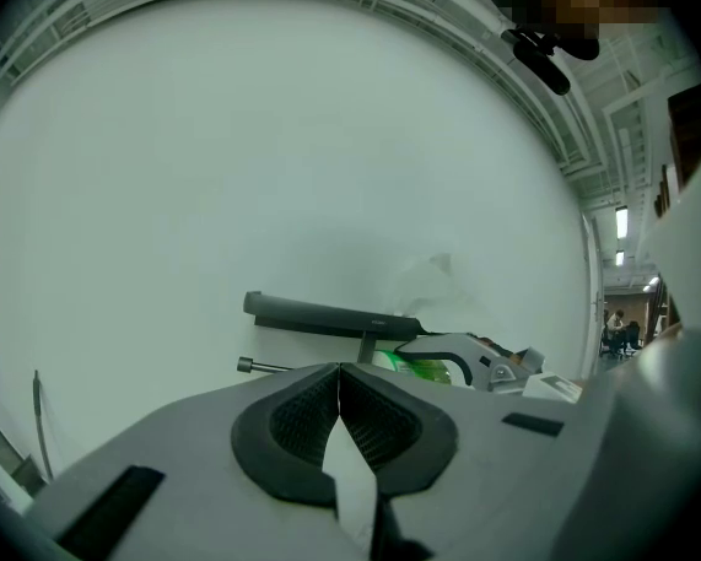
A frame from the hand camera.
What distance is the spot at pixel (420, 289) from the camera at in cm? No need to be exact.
Somewhere near 34 centimetres.

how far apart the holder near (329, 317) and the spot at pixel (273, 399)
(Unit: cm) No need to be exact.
That's roughly 13 centimetres.

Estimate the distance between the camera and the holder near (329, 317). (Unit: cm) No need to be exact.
Roughly 19 centimetres.

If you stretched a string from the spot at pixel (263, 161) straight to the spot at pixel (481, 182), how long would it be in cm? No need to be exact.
It comes to 53 centimetres.

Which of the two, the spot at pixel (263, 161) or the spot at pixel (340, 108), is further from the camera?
The spot at pixel (340, 108) is deeper.

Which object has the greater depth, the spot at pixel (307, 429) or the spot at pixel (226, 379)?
That's the spot at pixel (226, 379).

